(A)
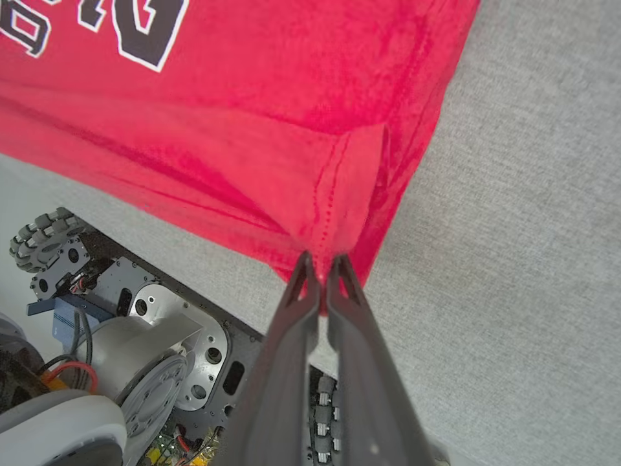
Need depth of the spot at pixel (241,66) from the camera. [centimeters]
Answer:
16.1 cm
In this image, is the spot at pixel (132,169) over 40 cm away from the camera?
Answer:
no
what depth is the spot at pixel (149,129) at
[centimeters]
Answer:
17.8 cm
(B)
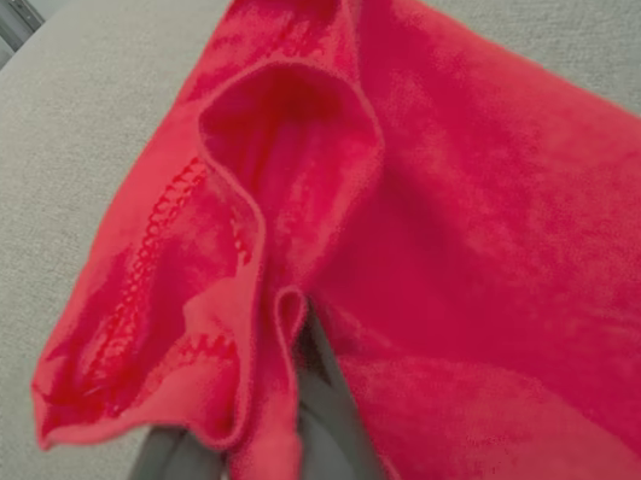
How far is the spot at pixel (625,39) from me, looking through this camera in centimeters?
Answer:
25.2 cm
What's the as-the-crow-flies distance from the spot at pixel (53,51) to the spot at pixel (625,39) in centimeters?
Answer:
43.5 cm
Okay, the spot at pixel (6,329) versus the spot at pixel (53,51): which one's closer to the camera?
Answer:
the spot at pixel (6,329)
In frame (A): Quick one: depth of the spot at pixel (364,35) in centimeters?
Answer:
14.2 cm
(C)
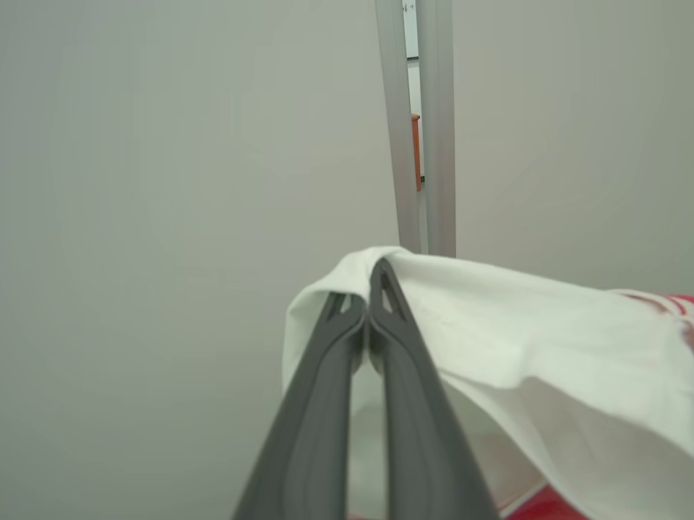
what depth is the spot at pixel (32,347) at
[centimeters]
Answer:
44.7 cm
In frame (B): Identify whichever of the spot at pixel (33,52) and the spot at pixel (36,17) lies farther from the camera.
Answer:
the spot at pixel (36,17)
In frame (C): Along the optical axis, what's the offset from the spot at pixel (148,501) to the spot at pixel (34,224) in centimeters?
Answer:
-18.7 cm
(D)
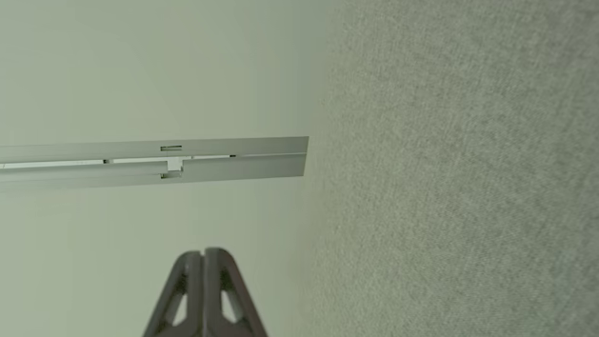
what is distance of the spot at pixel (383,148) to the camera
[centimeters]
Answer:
28.5 cm
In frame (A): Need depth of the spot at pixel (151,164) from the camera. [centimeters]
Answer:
18.3 cm
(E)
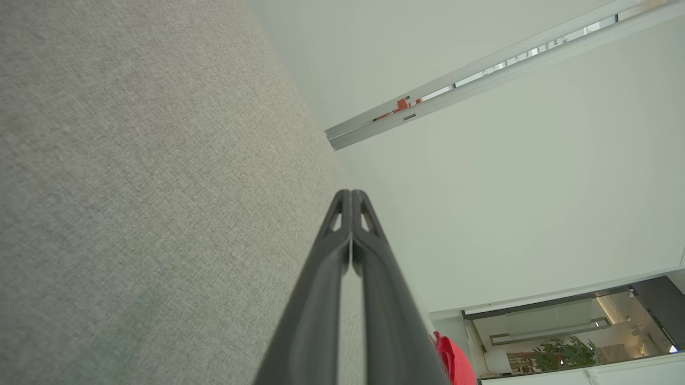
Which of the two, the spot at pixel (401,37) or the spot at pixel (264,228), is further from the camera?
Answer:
the spot at pixel (401,37)
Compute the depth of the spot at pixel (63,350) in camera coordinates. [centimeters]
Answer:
10.7 cm
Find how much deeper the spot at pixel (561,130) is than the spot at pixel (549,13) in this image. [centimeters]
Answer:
13.7 cm
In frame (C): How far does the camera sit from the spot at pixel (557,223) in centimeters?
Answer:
50.1 cm
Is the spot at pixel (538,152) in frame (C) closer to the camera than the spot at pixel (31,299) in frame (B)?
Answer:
no
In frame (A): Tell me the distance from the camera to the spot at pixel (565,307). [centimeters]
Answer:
14.8 cm
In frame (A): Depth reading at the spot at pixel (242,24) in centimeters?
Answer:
15.7 cm
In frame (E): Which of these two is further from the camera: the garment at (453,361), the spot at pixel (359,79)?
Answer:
the spot at pixel (359,79)
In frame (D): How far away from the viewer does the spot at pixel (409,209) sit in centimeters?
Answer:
25.7 cm
